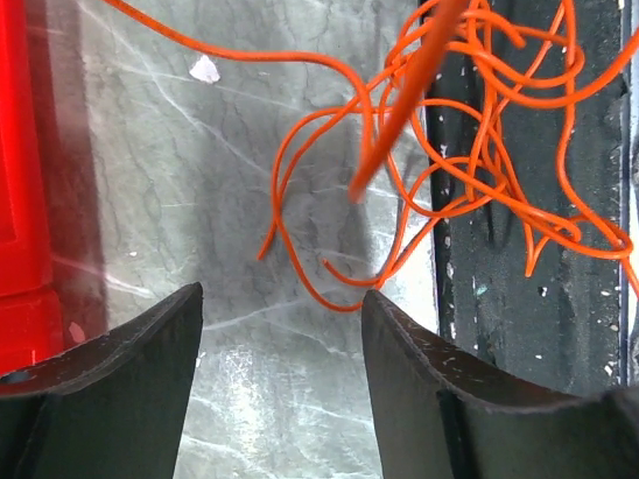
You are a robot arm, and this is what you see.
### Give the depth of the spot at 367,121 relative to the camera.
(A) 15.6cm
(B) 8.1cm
A

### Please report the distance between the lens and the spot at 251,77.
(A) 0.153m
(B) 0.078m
A

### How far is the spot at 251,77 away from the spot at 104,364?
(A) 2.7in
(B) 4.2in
B

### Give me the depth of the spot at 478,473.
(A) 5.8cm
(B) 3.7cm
A

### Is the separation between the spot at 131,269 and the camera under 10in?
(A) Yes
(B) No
A

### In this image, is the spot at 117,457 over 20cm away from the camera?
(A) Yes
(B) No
B

